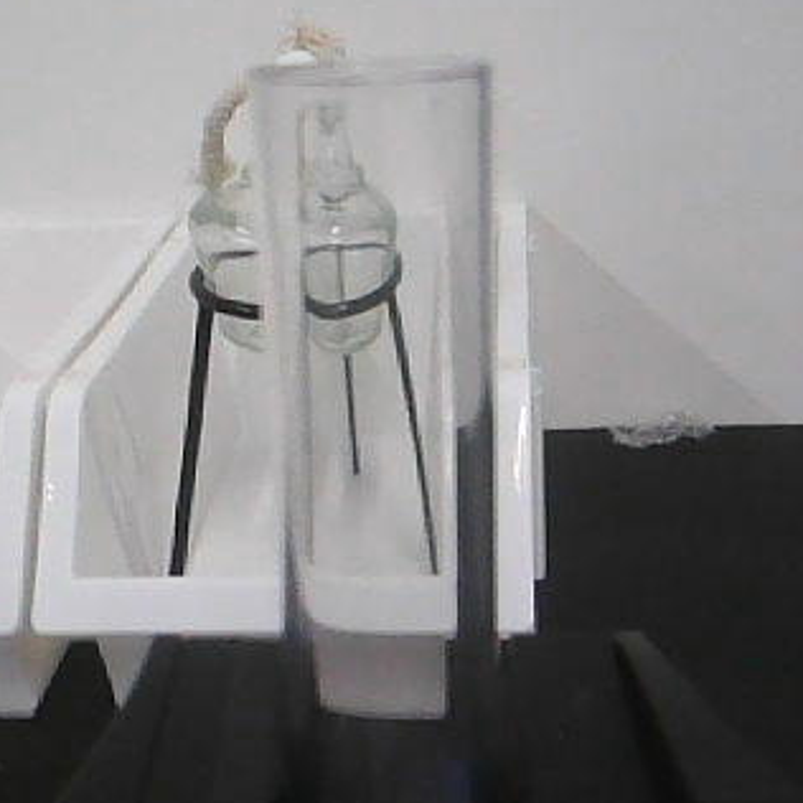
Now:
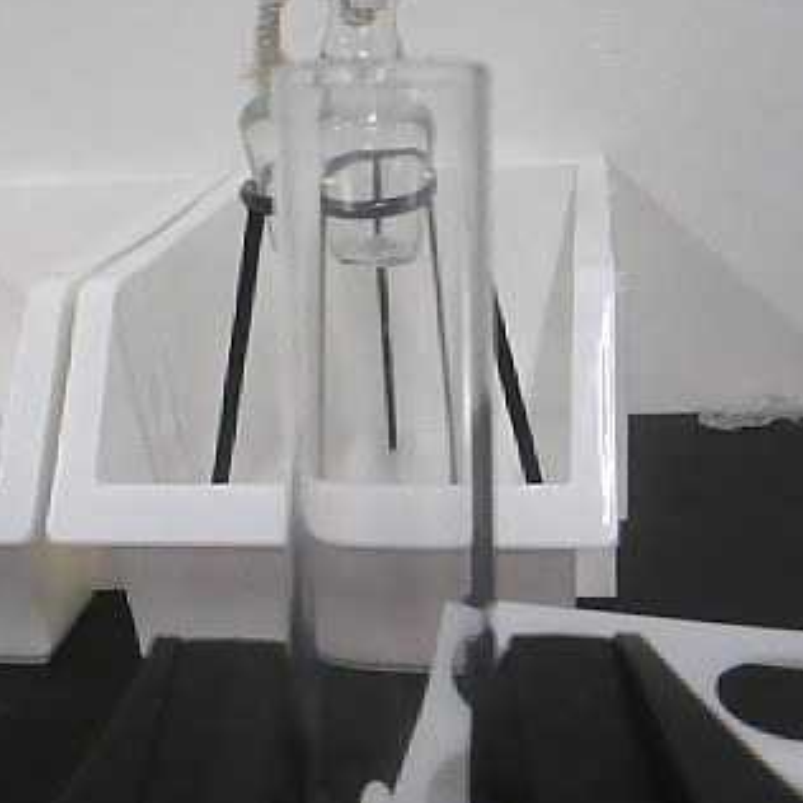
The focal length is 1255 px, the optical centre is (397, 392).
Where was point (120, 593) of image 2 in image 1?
[95, 647]
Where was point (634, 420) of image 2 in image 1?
[549, 443]
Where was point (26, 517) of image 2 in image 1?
[12, 612]
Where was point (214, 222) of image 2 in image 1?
[164, 294]
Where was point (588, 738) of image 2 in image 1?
on the gripper
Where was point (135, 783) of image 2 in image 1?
on the gripper
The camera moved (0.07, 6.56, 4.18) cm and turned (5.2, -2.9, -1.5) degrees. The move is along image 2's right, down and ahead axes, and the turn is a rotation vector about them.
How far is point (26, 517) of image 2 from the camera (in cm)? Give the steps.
Match in image 1: (12, 612)
Lens distortion: small
Corrected for the turn = (12, 612) rotated by (-5.2, 2.9, 1.5) degrees = (67, 718)
Disparity in y = 718 - 517 = 201 px
Pixels from centre = 718 - 392 = 326 px
Depth = (focal length × move down - pixels from centre × move ahead) / disparity = (1255 × 6.56 - 326 × 4.18) / 201 = (8232.8 - 1362.68) / 201 = 6870.12 / 201 = 34.2 cm
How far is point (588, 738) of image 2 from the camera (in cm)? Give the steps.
Match in image 1: it moves with the camera, so can't triangulate
Depth ≈ 9.5 cm
